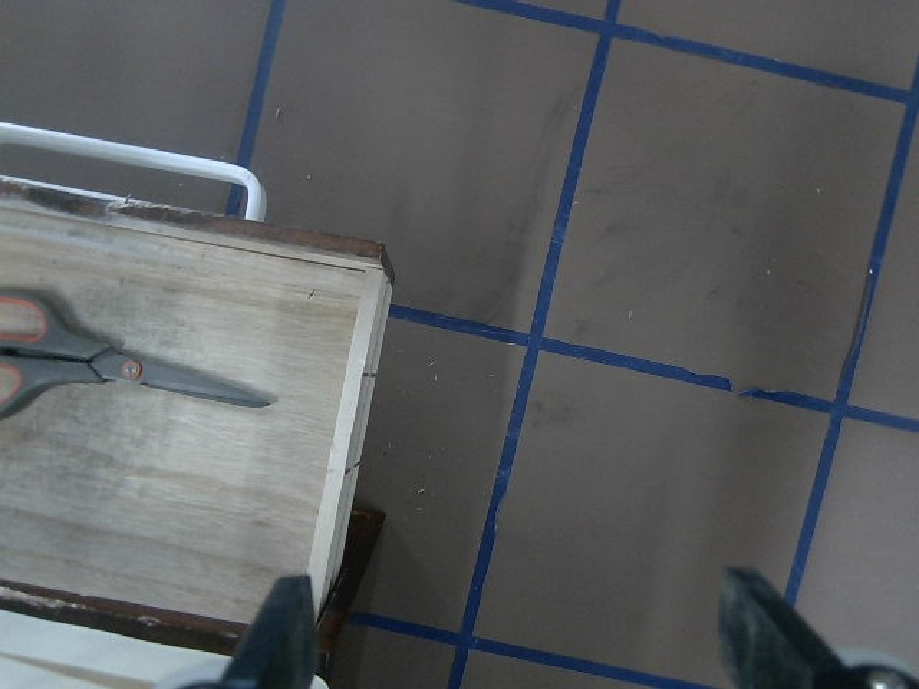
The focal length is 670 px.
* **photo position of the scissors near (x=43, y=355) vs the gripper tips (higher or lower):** higher
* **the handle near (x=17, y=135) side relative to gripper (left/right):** left
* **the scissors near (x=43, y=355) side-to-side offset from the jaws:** left by 10.1 in
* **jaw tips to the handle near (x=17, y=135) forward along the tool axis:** 8.6 in
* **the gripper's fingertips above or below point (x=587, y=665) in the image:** above
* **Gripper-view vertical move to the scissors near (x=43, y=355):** up
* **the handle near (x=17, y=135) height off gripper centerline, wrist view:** up by 6.0 in
